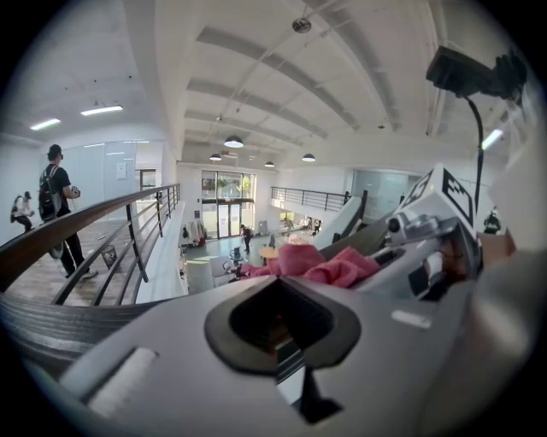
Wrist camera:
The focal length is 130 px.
Prompt: Identify the one closer to the camera: point (x=283, y=104) or point (x=201, y=145).
Response: point (x=283, y=104)

Prompt: Taking 1.5 m as the threshold, is point (x=262, y=108) beyond it from the camera?
Response: yes

Prompt: What's the straight distance from point (x=270, y=93) over to point (x=262, y=108)? [m] Number only.
Response: 0.53

Prompt: How far does point (x=270, y=93) lie from the point of view of this shot? [m] Number only.
Response: 2.80

